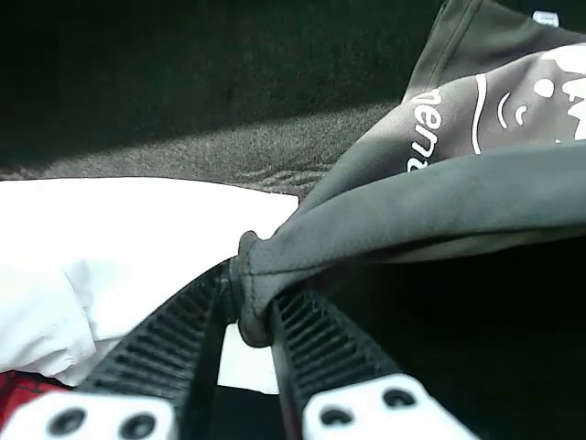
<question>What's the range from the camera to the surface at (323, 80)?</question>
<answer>Around 0.279 m.</answer>
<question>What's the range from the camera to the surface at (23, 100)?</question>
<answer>Around 0.315 m.</answer>
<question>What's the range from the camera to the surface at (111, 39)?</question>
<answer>Around 0.301 m.</answer>
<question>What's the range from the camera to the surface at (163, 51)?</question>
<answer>Around 0.296 m.</answer>
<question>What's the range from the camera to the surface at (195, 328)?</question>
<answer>Around 0.101 m.</answer>
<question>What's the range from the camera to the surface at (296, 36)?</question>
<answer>Around 0.280 m.</answer>
